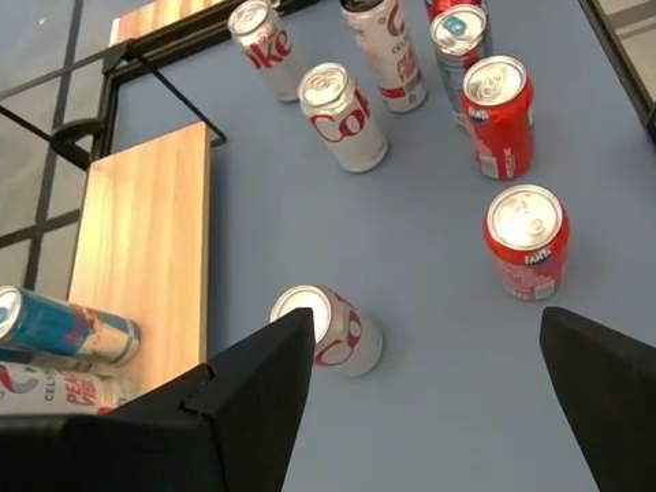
(1) Sanity check: how long is the red can located at <496, 88> really? A rough figure will do.
Solution: around 5in
(2) Sanity check: how long is the white can located at <335, 107> really? A rough figure will do.
Solution: around 5in
(3) Quick one: is the white can located at <335, 107> under 1.7in wide? True or false?
Solution: false
(4) How far should the jaws open to grab the red can located at <496, 88>? A rough figure will do.
Solution: around 2in
